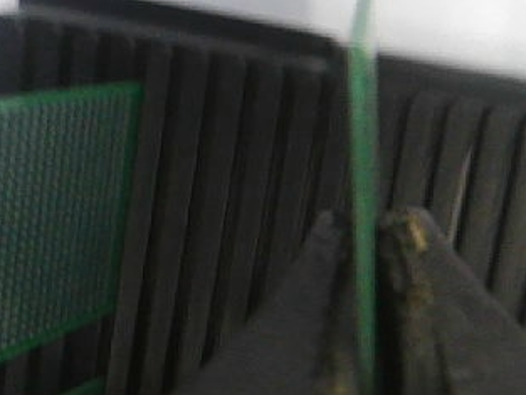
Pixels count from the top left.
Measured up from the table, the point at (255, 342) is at 152 mm.
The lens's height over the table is 233 mm.
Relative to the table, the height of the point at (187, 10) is 0 mm.
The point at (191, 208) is 33 mm above the table.
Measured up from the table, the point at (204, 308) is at 34 mm.
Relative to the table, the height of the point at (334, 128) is 34 mm.
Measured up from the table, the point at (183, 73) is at 34 mm.
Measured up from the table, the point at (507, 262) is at 34 mm.
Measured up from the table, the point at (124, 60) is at 35 mm.
